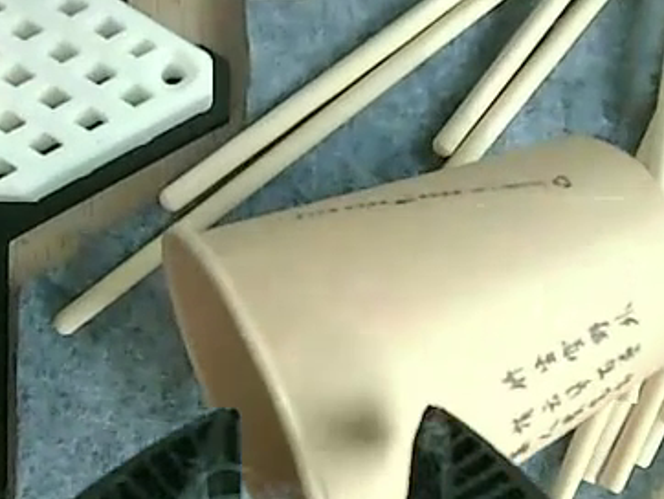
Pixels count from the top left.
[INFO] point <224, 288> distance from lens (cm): 13.0
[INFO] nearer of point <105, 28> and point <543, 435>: point <543, 435>
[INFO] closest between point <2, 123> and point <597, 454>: point <2, 123>
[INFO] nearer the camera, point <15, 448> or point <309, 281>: point <309, 281>
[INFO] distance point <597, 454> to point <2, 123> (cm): 15.7
